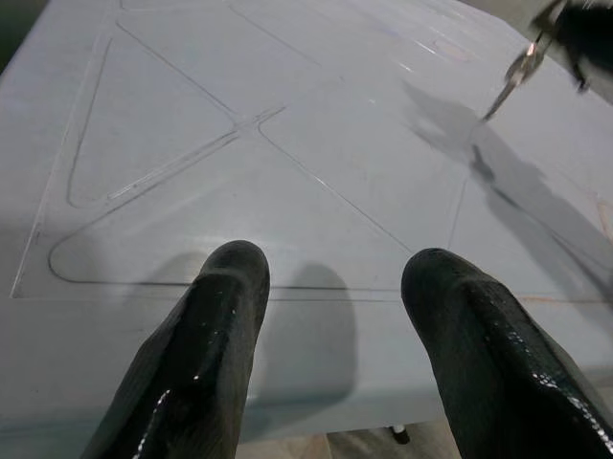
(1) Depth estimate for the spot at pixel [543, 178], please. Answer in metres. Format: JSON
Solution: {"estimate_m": 0.286}
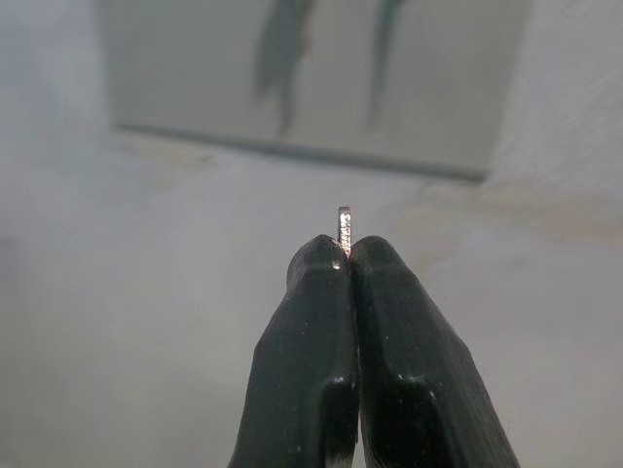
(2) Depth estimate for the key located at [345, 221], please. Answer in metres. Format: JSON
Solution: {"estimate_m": 0.111}
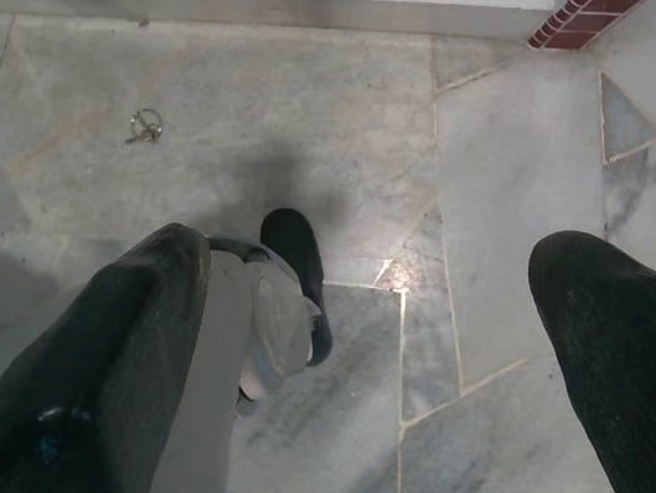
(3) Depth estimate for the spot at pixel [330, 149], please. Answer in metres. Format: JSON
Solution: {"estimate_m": 0.640}
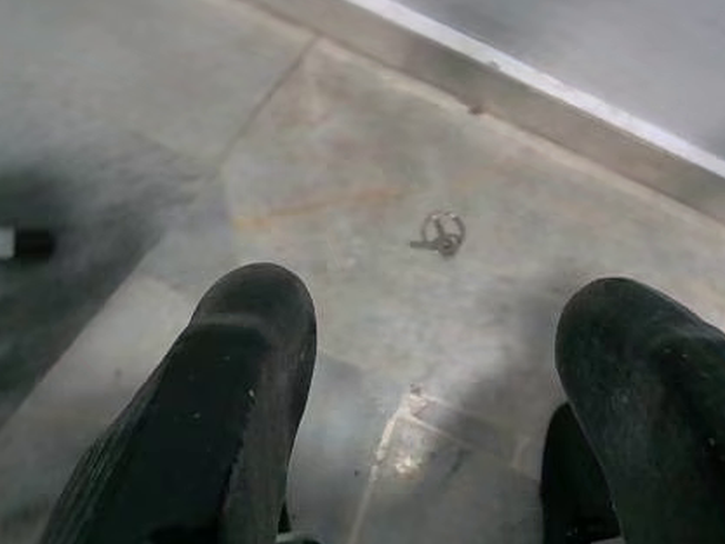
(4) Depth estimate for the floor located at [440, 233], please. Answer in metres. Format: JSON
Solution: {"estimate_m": 0.684}
